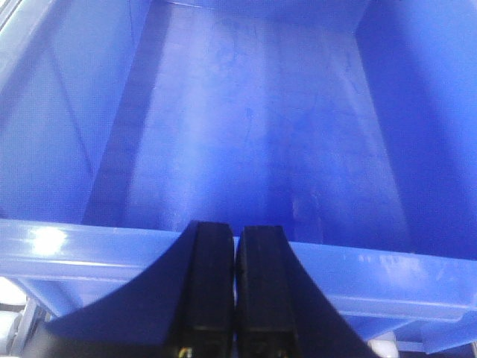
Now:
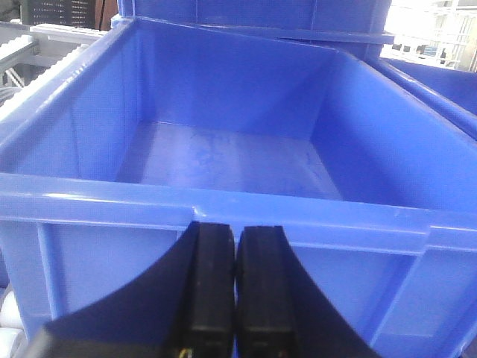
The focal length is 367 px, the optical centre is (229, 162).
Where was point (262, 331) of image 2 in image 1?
on the gripper
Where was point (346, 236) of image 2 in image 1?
[374, 307]
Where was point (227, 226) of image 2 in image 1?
on the gripper
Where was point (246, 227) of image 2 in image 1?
on the gripper
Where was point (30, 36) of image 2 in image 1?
out of view
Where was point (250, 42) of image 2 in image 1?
out of view
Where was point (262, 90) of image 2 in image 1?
out of view
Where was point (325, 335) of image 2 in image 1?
on the gripper
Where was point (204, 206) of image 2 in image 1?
hidden
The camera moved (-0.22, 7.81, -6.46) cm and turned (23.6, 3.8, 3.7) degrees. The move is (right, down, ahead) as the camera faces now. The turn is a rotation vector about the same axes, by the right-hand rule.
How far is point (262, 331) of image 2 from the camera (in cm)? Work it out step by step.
Same point in image 1: it moves with the camera, so can't triangulate
Depth ~ 7.0 cm
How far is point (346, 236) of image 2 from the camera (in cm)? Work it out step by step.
Same point in image 1: (374, 307)
Lens distortion: small
With the camera's turn undone = (374, 307) rotated by (-23.6, -3.8, -3.7) degrees = (402, 508)
Parallax in y = 508 - 236 = 272 px
Pixels from centre = 508 - 162 = 346 px
Depth = (focal length * move down - pixels from centre * move ahead) / parallax = (367 * 7.81 - 346 * (-6.46)) / 272 = (2866.27 - (-2235.16)) / 272 = 5101.43 / 272 = 18.8 cm
